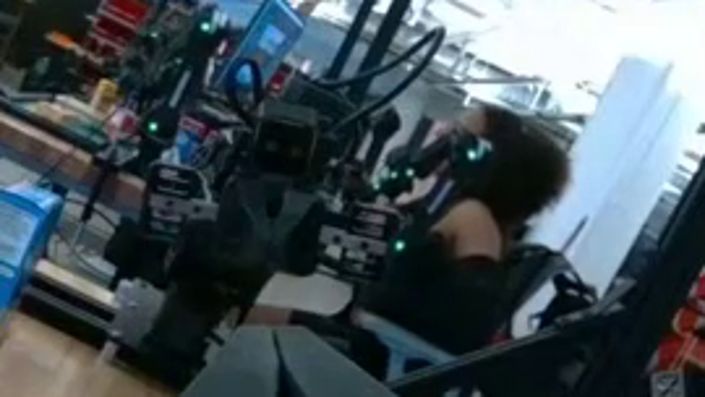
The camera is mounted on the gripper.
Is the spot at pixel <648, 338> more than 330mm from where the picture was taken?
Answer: yes
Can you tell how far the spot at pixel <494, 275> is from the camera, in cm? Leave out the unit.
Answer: 216.4
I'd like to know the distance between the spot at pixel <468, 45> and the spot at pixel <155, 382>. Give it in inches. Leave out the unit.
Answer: 181.9
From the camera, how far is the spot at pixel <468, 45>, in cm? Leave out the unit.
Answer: 516.5
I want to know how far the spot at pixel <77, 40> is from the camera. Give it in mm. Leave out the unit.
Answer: 5041
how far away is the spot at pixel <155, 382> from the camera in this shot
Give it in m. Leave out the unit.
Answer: 0.745
